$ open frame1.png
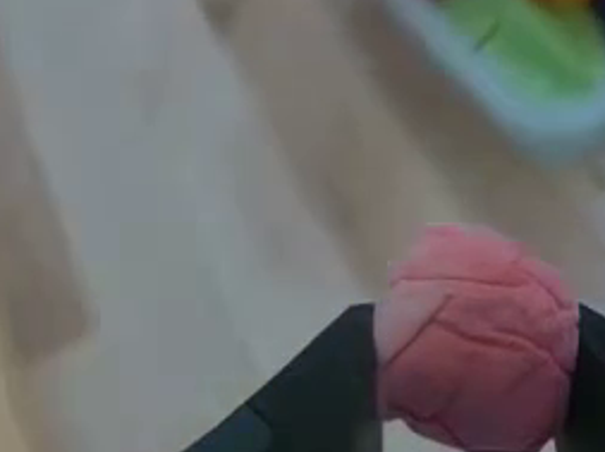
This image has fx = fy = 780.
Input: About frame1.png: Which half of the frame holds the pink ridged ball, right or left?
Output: right
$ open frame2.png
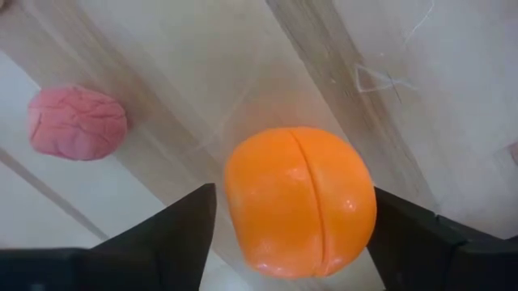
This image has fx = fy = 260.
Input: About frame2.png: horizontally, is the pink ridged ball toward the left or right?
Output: left
